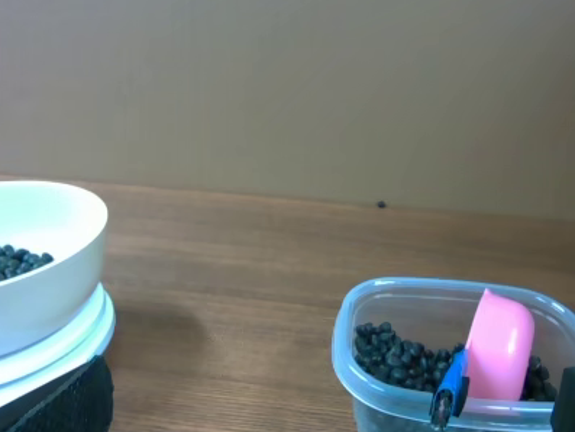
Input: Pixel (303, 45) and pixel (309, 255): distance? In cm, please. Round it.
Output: About 25 cm
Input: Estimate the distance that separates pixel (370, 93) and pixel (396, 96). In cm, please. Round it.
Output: About 3 cm
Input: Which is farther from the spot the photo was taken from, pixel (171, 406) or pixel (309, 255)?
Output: Pixel (309, 255)
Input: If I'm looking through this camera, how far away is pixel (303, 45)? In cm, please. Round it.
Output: About 56 cm
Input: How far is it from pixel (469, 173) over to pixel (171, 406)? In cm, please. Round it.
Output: About 45 cm
